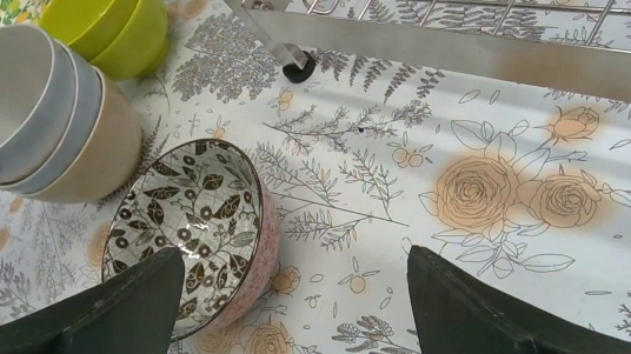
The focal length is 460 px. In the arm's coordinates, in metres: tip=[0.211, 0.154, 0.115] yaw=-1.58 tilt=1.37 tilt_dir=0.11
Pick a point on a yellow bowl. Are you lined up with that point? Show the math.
Yellow bowl: at (137, 52)
Spot straight below the gripper: (403, 318)
Offset right in the picture ~ -0.195 m
Offset up in the picture ~ 0.239 m
Picture right, in the arm's axes = (cos(yaw), sin(yaw)) = (cos(-1.58), sin(-1.58)) = (-0.009, -1.000)
Picture up, in the arm's axes = (-sin(yaw), cos(yaw)) = (1.000, -0.009)
Move = offset right * picture right + offset up * picture up = -0.195 * (-0.009, -1.000) + 0.239 * (1.000, -0.009) = (0.241, 0.193) m
Target = tip + move = (0.211, 0.154) + (0.241, 0.193) = (0.452, 0.347) m
Distance to move = sqrt(0.241**2 + 0.193**2) = 0.309 m
Lined up (within 0.02 m)? 0.309 >= 0.02, so no
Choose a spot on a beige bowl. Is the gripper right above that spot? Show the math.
Beige bowl: at (105, 164)
Spot straight below the gripper: (403, 318)
Offset right in the picture ~ -0.203 m
Offset up in the picture ~ 0.129 m
Picture right, in the arm's axes = (cos(yaw), sin(yaw)) = (cos(-1.58), sin(-1.58)) = (-0.009, -1.000)
Picture up, in the arm's axes = (-sin(yaw), cos(yaw)) = (1.000, -0.009)
Move = offset right * picture right + offset up * picture up = -0.203 * (-0.009, -1.000) + 0.129 * (1.000, -0.009) = (0.131, 0.202) m
Target = tip + move = (0.211, 0.154) + (0.131, 0.202) = (0.342, 0.356) m
Distance to move = sqrt(0.131**2 + 0.202**2) = 0.241 m
Lined up (within 0.02 m)? 0.241 >= 0.02, so no
